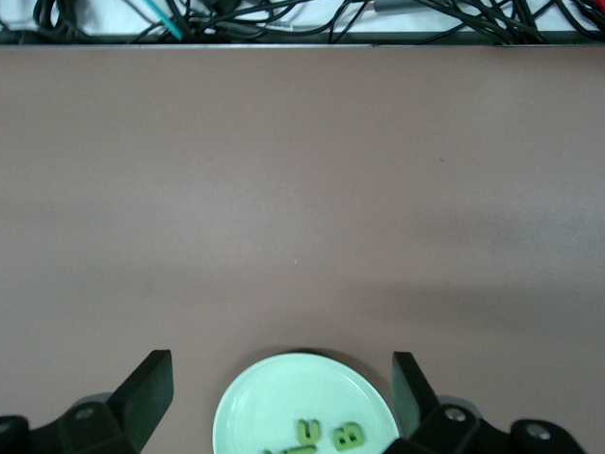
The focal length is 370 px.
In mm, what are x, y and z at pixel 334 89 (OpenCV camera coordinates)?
(35, -151, 410)

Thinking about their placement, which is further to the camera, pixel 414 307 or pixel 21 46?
pixel 21 46

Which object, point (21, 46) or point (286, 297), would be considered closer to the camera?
point (286, 297)

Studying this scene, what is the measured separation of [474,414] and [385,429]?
32.4cm

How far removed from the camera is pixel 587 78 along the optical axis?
14.60 inches

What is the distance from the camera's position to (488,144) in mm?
385

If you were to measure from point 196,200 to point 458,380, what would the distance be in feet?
1.145

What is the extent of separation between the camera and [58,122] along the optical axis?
46.2cm

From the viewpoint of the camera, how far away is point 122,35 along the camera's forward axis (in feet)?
1.517

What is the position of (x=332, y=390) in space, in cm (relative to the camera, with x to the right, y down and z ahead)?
(3.3, 17.9, 40.4)

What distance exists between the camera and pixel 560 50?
37.5cm

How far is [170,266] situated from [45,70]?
29.2 cm

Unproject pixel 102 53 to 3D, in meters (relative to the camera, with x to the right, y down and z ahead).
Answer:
(-0.242, -0.210, 0.453)

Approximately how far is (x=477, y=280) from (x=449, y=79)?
21.2cm

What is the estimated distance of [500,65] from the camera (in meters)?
0.384

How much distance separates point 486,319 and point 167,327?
35.7 cm

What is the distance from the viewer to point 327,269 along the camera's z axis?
41.1 centimetres

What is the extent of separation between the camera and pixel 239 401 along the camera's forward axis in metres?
0.415

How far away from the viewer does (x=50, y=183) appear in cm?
46.4

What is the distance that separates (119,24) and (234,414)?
0.487 meters

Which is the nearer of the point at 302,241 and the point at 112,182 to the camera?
the point at 302,241
